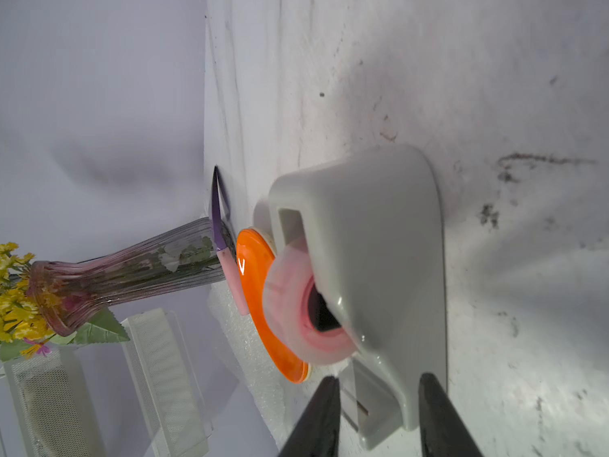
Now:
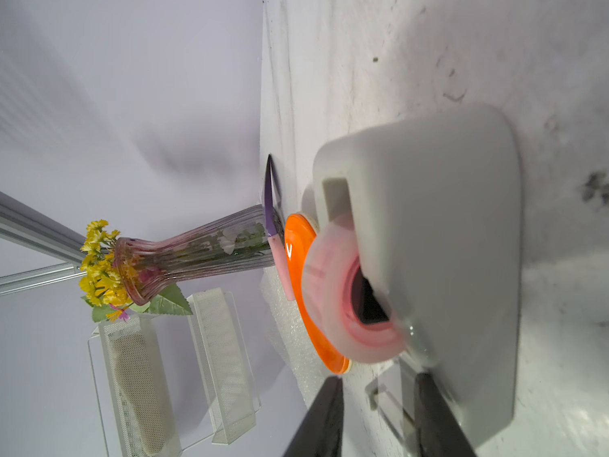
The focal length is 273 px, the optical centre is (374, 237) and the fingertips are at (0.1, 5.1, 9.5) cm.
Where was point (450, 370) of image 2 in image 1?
[395, 363]
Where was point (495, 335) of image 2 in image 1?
[429, 329]
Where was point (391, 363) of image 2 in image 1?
[346, 363]
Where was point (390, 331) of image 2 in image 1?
[343, 335]
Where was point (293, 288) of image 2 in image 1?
[247, 302]
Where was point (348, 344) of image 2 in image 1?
[307, 350]
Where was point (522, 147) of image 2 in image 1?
[439, 181]
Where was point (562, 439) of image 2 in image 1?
[482, 406]
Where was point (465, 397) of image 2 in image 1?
[408, 382]
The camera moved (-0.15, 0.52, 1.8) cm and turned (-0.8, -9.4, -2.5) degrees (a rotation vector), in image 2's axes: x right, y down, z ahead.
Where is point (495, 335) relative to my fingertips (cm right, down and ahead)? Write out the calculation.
Same point in image 1: (429, 329)
Lens distortion: small
Corrected for the turn = (429, 329) rotated by (0.8, 9.4, 2.5) degrees = (473, 332)
Parallax in x = 473 - 495 = -22 px
Pixels from centre = 473 - 374 = 99 px
Depth = (focal length * move right - pixels from centre * move ahead) / parallax = (273 * (-0.15) - 99 * 1.8) / (-22) = (-40.95 - 178.2) / (-22) = -219.15 / (-22) = 10.0 cm
Right of the camera: about 4.4 cm
Down from the camera: about 3.3 cm
From the fingertips = (right, down, depth) - fingertips = (4.4, 3.3, 10.0) - (0.1, 5.1, 9.5) = (4.3, -1.8, 0.5) cm
Would closing now pinch that exact spot? maybe
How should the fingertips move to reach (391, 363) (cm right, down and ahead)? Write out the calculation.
Same point in image 1: (346, 363)
Lens distortion: small
Corrected for the turn = (346, 363) rotated by (0.8, 9.4, 2.5) degrees = (386, 357)
Parallax in y = 357 - 363 = -6 px, too small to triangulate
Estimated depth: about 12.9 cm
Right of the camera: about 0.8 cm
Down from the camera: about 5.6 cm
From the fingertips = (right, down, depth) - fingertips = (0.8, 5.6, 12.9) - (0.1, 5.1, 9.5) = (0.7, 0.5, 3.4) cm
Would closing now pinch that exact spot? no
